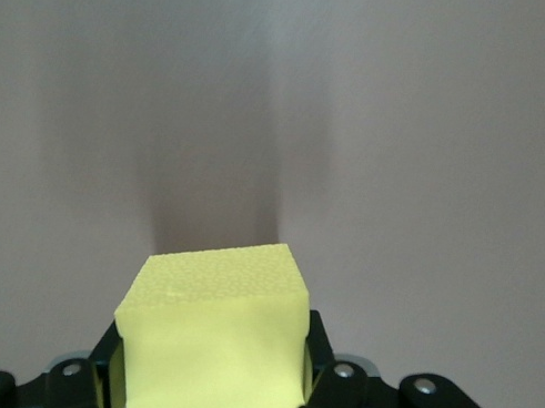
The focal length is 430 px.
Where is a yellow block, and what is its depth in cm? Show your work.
Location: (213, 348)
Opposite edges: (123, 345), (305, 345)
Span in the image = 305 - 123 = 182 px
Real span ~ 5.8 cm
Distance = focal length * real span / span in the image = 430 * 5.8 / 182 = 13.7 cm
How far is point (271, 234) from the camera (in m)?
0.223
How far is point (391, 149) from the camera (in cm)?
22.0
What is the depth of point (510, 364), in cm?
22.8
